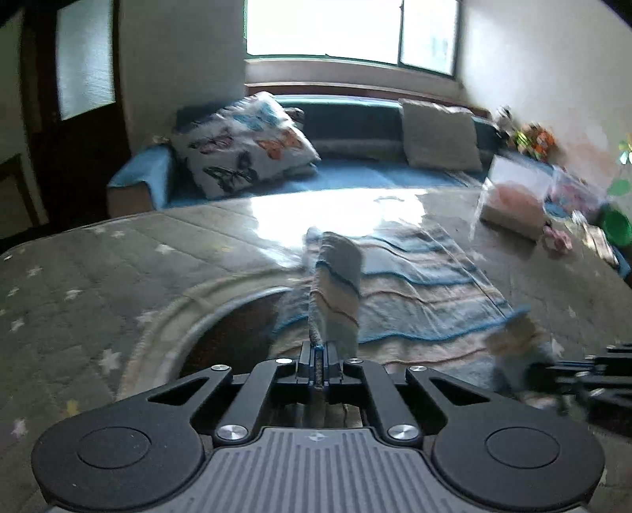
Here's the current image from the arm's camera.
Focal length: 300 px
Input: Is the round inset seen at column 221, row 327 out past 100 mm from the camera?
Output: Yes.
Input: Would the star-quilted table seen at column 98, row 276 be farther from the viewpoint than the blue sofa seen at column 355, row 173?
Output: No.
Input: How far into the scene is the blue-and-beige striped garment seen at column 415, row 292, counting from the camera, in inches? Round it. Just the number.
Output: 11
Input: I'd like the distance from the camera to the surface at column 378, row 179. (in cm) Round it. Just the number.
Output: 146
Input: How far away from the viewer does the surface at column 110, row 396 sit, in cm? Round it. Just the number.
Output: 17
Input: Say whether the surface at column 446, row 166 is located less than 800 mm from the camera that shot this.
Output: No.
